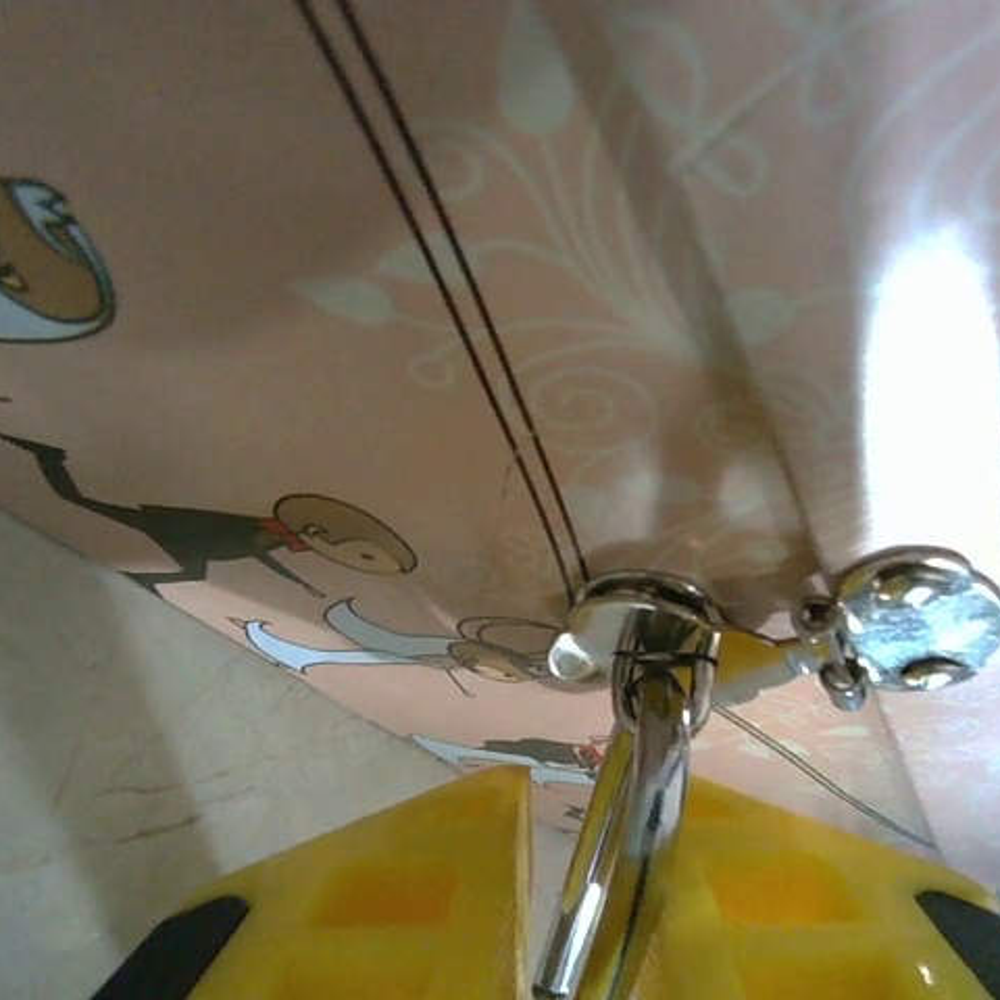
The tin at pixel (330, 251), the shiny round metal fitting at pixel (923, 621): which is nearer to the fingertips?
the shiny round metal fitting
